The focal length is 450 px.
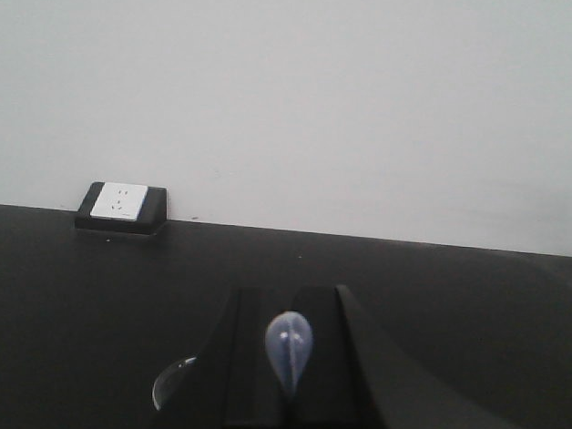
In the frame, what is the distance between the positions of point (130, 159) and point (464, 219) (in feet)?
2.19

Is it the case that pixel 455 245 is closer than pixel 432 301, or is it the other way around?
pixel 432 301

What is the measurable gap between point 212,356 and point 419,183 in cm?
83.2

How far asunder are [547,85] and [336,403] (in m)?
0.89

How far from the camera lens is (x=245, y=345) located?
9.4 centimetres

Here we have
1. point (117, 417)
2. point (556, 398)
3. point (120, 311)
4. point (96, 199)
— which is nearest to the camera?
point (117, 417)

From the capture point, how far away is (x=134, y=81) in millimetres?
834

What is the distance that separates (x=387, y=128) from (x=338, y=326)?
0.78 meters

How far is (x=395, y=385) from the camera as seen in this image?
7.7cm

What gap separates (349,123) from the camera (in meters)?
0.84

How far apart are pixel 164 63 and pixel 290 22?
0.791ft

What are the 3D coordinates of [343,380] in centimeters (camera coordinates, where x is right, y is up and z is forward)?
(1.1, -3.2, 8.7)

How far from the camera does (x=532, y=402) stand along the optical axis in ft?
1.61

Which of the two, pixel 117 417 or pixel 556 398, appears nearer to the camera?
pixel 117 417

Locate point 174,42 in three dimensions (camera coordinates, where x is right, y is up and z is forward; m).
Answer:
(-0.202, 0.312, 0.809)

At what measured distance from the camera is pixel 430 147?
846 millimetres

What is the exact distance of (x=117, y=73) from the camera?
0.83 meters

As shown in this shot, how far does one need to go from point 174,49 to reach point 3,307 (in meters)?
0.50

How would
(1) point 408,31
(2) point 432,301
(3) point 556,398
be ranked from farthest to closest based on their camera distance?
(1) point 408,31, (2) point 432,301, (3) point 556,398

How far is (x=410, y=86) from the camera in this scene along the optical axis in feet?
2.66

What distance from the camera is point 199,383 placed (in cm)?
8.3

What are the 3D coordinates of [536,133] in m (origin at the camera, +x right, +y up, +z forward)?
(0.463, 0.150, 0.829)
